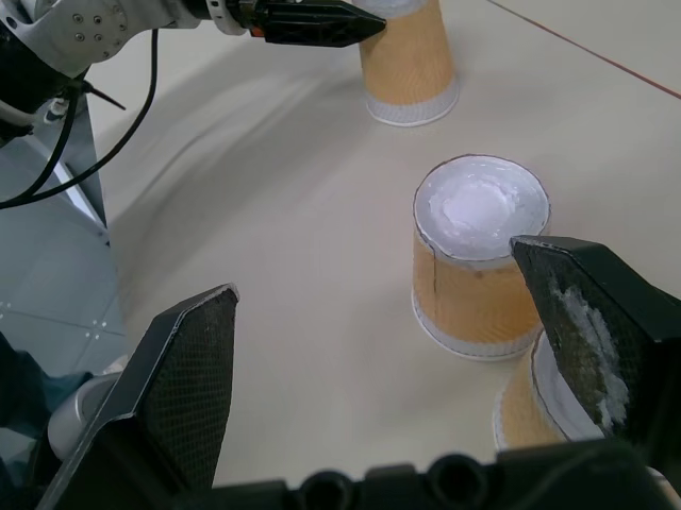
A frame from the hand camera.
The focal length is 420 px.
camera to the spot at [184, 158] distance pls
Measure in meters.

around 0.354m

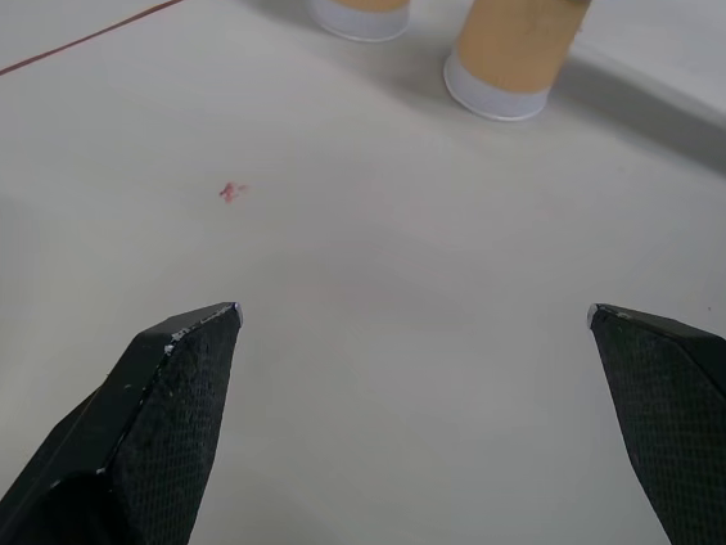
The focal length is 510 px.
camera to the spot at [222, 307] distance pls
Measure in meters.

around 0.096m

